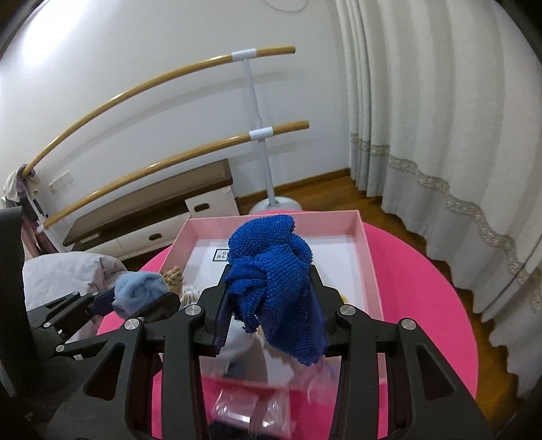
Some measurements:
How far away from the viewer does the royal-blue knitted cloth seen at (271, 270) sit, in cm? 9.4 cm
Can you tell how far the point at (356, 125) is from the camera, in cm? 133.5 cm
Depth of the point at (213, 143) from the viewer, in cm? 108.5 cm
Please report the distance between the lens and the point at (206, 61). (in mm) 842 mm
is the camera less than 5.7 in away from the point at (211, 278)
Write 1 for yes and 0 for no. 0
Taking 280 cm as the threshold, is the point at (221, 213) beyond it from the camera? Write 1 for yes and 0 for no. 0
